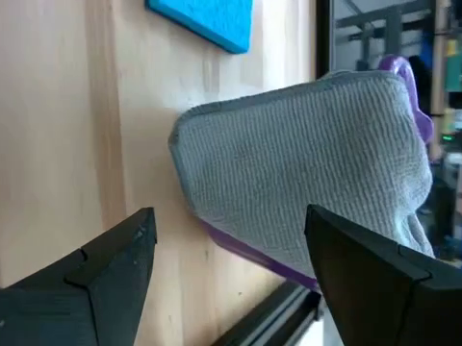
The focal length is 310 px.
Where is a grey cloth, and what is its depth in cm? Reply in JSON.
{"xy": [305, 168], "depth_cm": 13.3}
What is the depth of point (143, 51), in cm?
20.7
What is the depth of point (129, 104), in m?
0.20
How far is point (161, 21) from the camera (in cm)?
21.4
